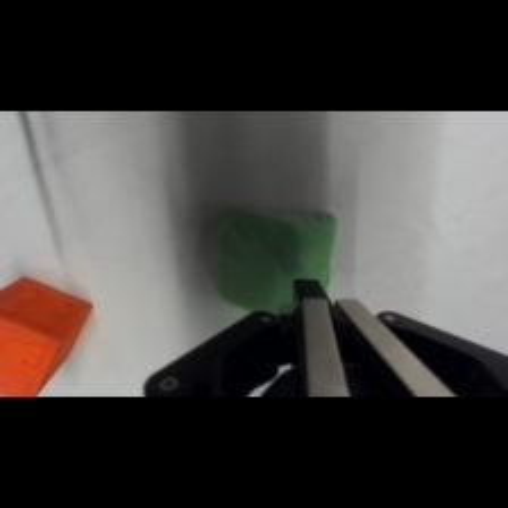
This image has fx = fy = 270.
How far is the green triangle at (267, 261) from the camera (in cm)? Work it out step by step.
True size ≈ 8.7 cm
Edges: (216, 258), (329, 265)
Size in pixels = √((329 - 216)² + (265 - 258)²) = 113 px
Depth = focal length × true size / size in pixels = 270 × 8.7 / 113 = 20.8 cm
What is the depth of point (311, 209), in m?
0.232
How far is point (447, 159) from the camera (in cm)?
23.8
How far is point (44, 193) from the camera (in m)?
0.200
